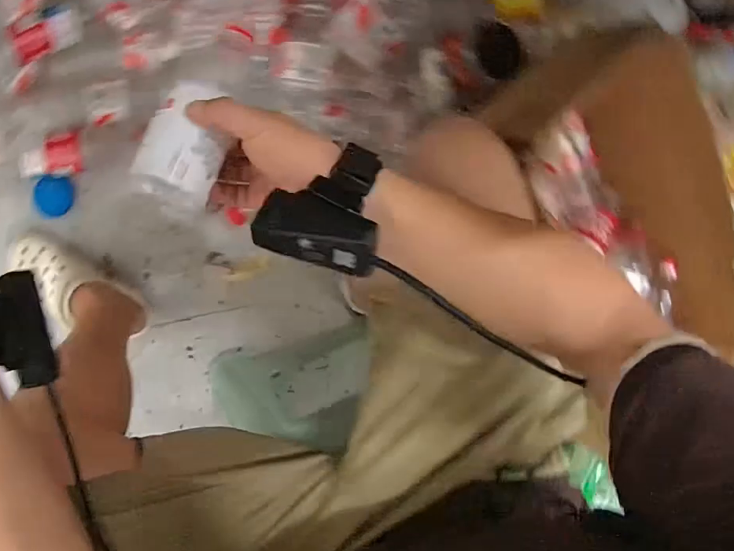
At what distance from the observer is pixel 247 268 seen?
730 mm

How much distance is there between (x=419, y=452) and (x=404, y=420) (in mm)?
30

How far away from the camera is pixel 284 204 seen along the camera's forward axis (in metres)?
0.270

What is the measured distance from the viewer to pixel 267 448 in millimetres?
451

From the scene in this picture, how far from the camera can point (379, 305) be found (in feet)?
1.371

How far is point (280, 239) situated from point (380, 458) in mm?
216

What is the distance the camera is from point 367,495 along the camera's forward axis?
0.373 meters

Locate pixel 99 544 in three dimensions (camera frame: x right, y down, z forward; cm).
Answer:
(-17.2, 18.3, 25.1)

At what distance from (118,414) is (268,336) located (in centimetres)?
36.6

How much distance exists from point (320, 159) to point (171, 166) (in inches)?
3.94

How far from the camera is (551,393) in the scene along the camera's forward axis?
0.405 metres

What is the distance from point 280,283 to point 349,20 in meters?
0.418

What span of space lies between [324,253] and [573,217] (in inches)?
24.37

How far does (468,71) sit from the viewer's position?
2.308ft

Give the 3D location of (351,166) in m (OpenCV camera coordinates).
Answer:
(-0.009, -0.068, 0.300)

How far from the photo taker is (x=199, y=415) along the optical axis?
29.46 inches

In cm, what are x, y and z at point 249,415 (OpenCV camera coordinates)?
(-19.7, 24.1, 78.7)

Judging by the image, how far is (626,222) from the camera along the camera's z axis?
79.4 cm
